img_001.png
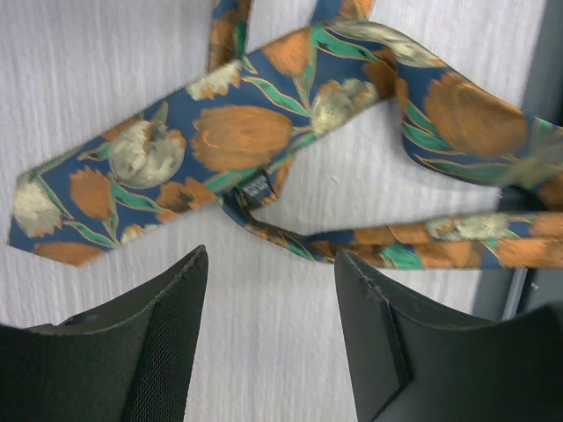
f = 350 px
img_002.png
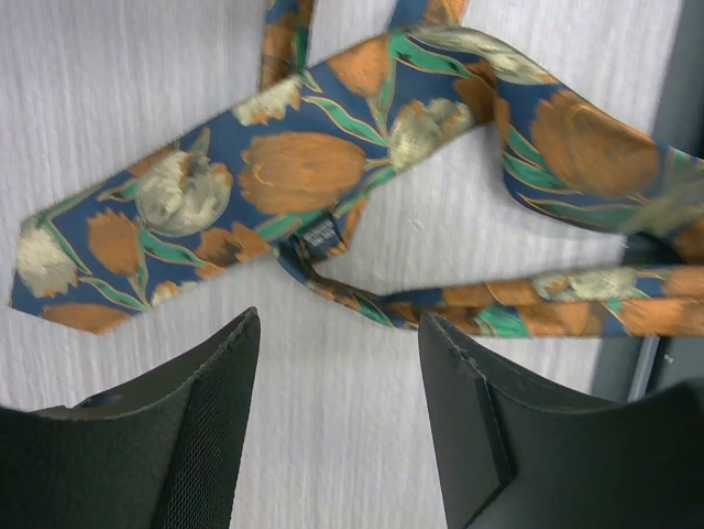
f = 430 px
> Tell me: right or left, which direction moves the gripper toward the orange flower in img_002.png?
Right
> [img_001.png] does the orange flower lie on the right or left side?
Right
